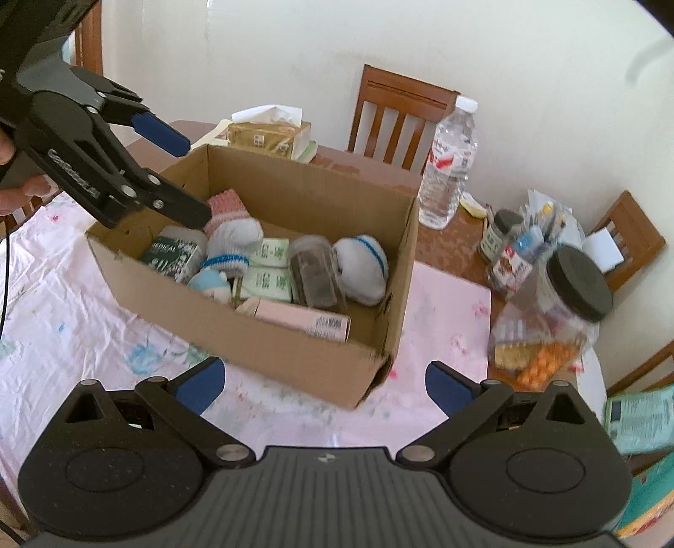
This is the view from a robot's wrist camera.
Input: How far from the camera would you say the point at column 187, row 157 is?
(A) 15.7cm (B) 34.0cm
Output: B
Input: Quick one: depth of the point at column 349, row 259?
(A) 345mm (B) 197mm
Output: A
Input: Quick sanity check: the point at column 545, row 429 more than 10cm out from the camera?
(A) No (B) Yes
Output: A
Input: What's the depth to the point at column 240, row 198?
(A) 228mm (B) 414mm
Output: B
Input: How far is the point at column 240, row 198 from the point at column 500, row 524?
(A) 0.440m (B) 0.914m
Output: A
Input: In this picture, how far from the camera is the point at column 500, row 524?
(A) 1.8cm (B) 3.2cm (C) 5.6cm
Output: B
